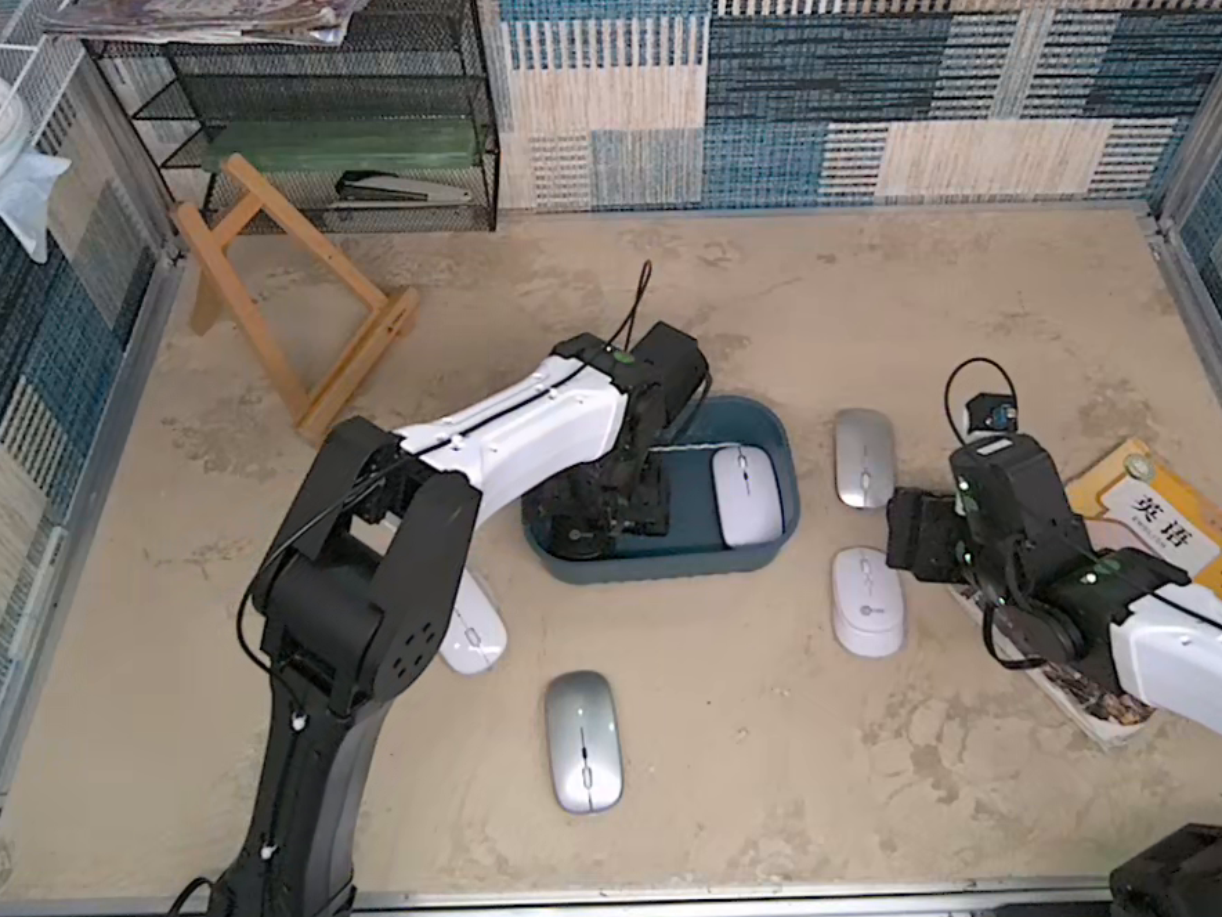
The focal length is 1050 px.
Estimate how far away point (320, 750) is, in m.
0.58
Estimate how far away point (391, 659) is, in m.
0.54
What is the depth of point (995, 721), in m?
0.86
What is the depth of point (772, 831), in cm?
81.7
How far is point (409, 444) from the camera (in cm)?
57.8
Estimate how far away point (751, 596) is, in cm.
93.9
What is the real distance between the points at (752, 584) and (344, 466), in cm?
48.6
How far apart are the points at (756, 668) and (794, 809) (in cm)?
11.5
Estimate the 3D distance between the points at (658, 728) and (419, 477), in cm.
40.7
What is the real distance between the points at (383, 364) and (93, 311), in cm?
32.3
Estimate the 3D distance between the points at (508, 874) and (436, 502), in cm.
41.7
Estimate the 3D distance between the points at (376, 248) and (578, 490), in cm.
48.7
